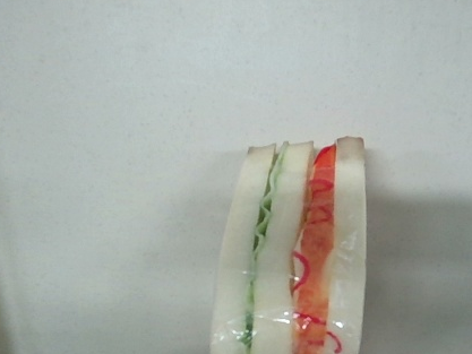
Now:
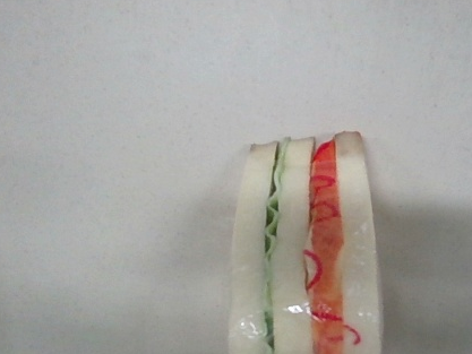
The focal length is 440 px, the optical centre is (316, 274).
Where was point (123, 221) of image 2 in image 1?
[134, 206]
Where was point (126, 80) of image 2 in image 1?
[127, 71]
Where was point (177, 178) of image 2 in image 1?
[181, 161]
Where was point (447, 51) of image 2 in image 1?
[429, 20]
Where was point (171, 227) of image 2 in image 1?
[179, 209]
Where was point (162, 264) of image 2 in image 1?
[173, 245]
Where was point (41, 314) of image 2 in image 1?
[62, 301]
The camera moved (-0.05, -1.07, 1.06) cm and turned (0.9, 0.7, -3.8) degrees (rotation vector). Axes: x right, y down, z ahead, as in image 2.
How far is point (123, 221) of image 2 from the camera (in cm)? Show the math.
In image 1: (134, 206)
Lens distortion: small
Without the rotation = (134, 206) rotated by (-0.9, -0.7, 3.8) degrees = (133, 201)
Shift in y = 201 - 221 = -20 px
Pixels from centre = 201 - 274 = -73 px
Depth = (focal length * move down - pixels from centre * move ahead) / shift = (440 * (-1.07) - (-73) * 1.06) / (-20) = (-470.8 - (-77.38)) / (-20) = -393.42 / (-20) = 19.7 cm
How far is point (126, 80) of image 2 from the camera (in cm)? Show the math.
In image 1: (127, 71)
Lens distortion: small
Without the rotation = (127, 71) rotated by (-0.9, -0.7, 3.8) degrees = (136, 66)
Shift in y = 66 - 80 = -14 px
Pixels from centre = 66 - 274 = -208 px
Depth = (focal length * move down - pixels from centre * move ahead) / shift = (440 * (-1.07) - (-208) * 1.06) / (-14) = (-470.8 - (-220.48)) / (-14) = -250.32 / (-14) = 17.9 cm
